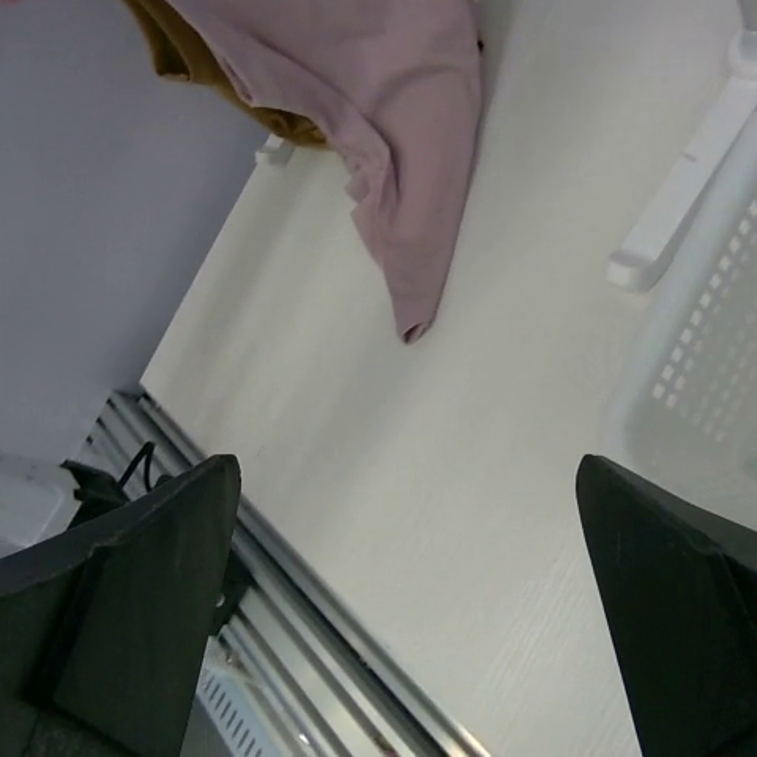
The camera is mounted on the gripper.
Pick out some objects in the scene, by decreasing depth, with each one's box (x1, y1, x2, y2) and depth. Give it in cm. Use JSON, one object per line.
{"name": "brown cloth", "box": [123, 0, 326, 148], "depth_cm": 57.6}
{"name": "pink cloth", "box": [170, 0, 481, 342], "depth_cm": 55.6}

